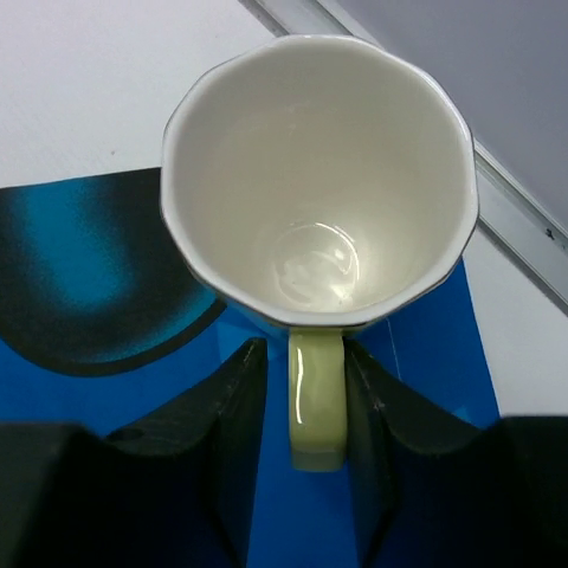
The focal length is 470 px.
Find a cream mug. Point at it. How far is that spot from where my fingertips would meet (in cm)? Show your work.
Where the fingertips would meet: pixel (301, 347), depth ≈ 14.9 cm
Cream mug: pixel (317, 178), depth ≈ 15.8 cm
Ahead = object depth - fingertip depth = 15.8 - 14.9 = 0.9 cm
Right of the fingertips ≈ 0.6 cm
Down from the fingertips ≈ -5.6 cm
Straight-line distance = sqrt(ahead^2 + right^2 + down^2) = sqrt(0.9^2 + 0.6^2 + (-5.6)^2) = 5.7 cm
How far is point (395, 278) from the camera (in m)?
0.148
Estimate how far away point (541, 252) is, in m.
0.246
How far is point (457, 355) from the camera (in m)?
0.219
